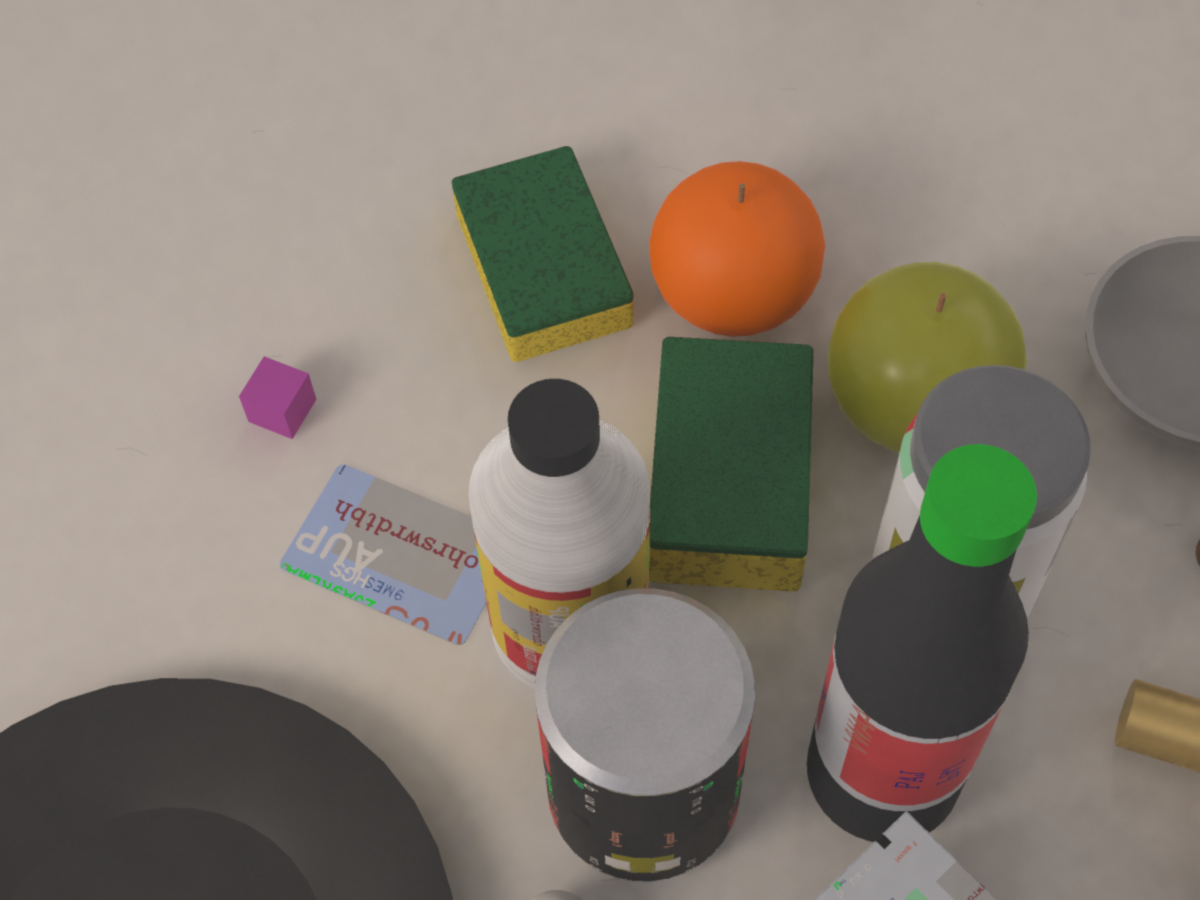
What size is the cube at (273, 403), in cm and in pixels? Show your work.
Physical size ≈ 3.0 cm
Edge pixels: (260, 426), (295, 368)
Size in the image = sqrt((295 - 260)^2 + (426 - 368)^2) = 68 px
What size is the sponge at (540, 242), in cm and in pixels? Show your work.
Physical size ≈ 9.1 cm
Edge pixels: (510, 161), (578, 343)
Size in the image = sqrt((578 - 510)^2 + (343 - 161)^2) = 194 px
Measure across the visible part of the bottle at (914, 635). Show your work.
Physical size ≈ 5.8 cm
Edge pixels: (843, 602), (1013, 682)
Size in the image = sqrt((1013 - 843)^2 + (682 - 602)^2) = 188 px
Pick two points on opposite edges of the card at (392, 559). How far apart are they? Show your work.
Physical size ≈ 5.4 cm
Edge pixels: (372, 608), (420, 495)
Size in the image = sqrt((420 - 372)^2 + (608 - 495)^2) = 123 px
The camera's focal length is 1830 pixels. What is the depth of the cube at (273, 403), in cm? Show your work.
Distance = focal length * physical size / size in the image = 1830 * 3.0 / 68 = 80.7 cm
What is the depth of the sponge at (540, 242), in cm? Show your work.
Distance = focal length * physical size / size in the image = 1830 * 9.1 / 194 = 85.8 cm
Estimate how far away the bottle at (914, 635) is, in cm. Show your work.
Distance = focal length * physical size / size in the image = 1830 * 5.8 / 188 = 56.5 cm
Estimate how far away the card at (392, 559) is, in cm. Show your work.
Distance = focal length * physical size / size in the image = 1830 * 5.4 / 123 = 80.3 cm
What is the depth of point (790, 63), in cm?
88.1
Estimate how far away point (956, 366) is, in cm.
71.6
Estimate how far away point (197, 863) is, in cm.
69.1
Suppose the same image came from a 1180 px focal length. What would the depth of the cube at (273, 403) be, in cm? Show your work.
Distance = focal length * physical size / size in the image = 1180 * 3.0 / 68 = 52.1 cm
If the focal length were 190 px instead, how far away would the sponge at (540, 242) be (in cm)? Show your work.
Distance = focal length * physical size / size in the image = 190 * 9.1 / 194 = 8.9 cm
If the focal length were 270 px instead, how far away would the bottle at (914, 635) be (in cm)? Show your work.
Distance = focal length * physical size / size in the image = 270 * 5.8 / 188 = 8.3 cm
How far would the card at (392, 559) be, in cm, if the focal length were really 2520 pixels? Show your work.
Distance = focal length * physical size / size in the image = 2520 * 5.4 / 123 = 110.6 cm
